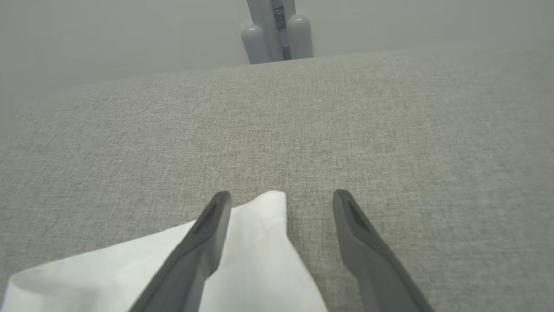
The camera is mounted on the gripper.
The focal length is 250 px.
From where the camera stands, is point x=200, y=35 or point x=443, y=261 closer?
Point x=443, y=261

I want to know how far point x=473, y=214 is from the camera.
Approx. 4.9 inches

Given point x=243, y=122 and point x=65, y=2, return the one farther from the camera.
Point x=65, y=2

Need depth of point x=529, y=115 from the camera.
Approx. 6.0 inches

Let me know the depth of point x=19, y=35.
Approx. 17.4 inches

